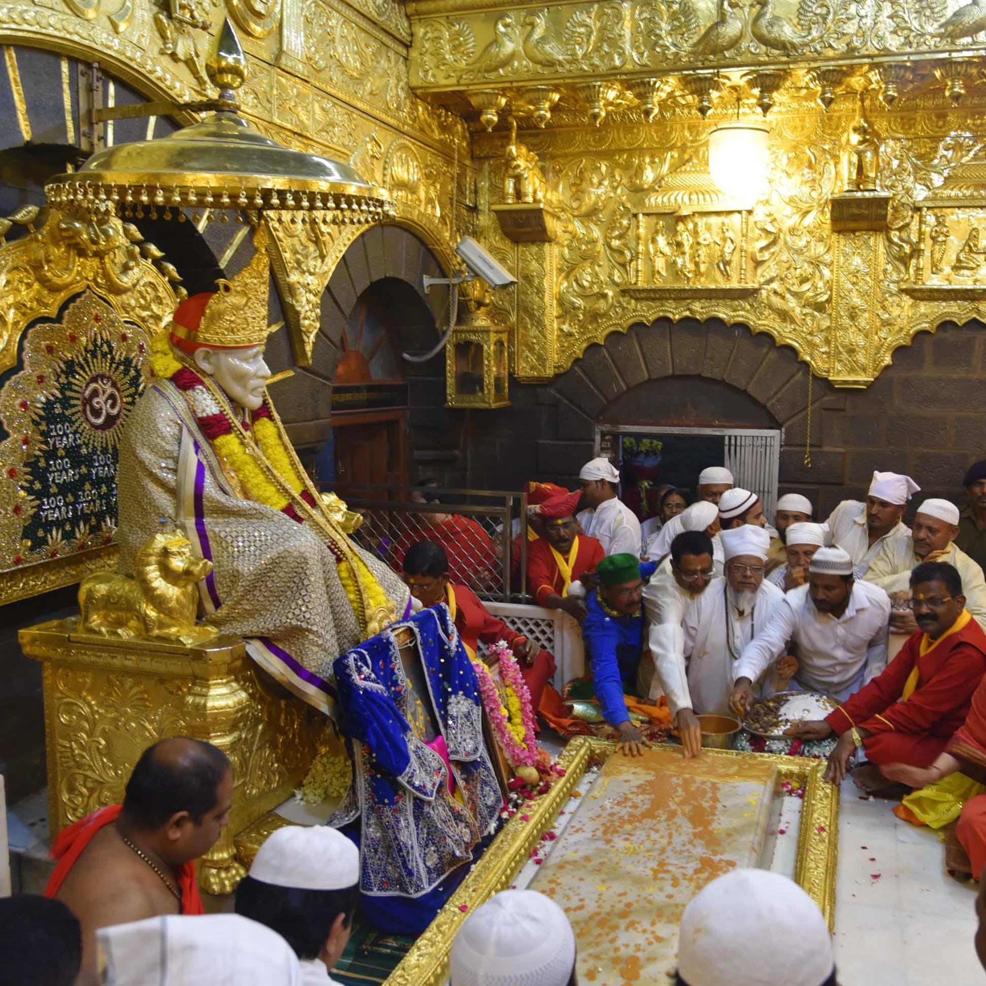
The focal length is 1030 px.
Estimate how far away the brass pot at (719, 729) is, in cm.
464.1
